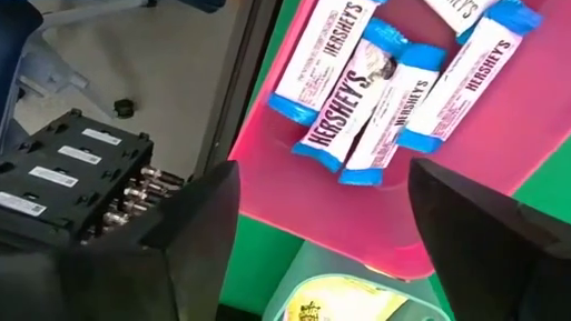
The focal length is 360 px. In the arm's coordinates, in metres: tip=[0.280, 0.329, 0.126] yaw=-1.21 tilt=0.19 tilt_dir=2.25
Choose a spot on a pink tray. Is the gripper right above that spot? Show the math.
Pink tray: at (557, 88)
Spot straight below the gripper: (340, 78)
Offset right in the picture ≈ 0.098 m
Offset up in the picture ≈ 0.009 m (measured parallel to the ground, though from here the point appears below the landing spot)
Picture right, in the arm's axes = (cos(yaw), sin(yaw)) = (cos(-1.21), sin(-1.21)) = (0.353, -0.936)
Picture up, in the arm's axes = (-sin(yaw), cos(yaw)) = (0.936, 0.353)
Move = offset right * picture right + offset up * picture up = 0.098 * (0.353, -0.936) + 0.009 * (0.936, 0.353) = (0.043, -0.089) m
Target = tip + move = (0.280, 0.329) + (0.043, -0.089) = (0.323, 0.240) m
Distance to move = sqrt(0.043^2 + (-0.089)^2) = 0.099 m
Lined up (within 0.02 m)? 0.099 >= 0.02, so no
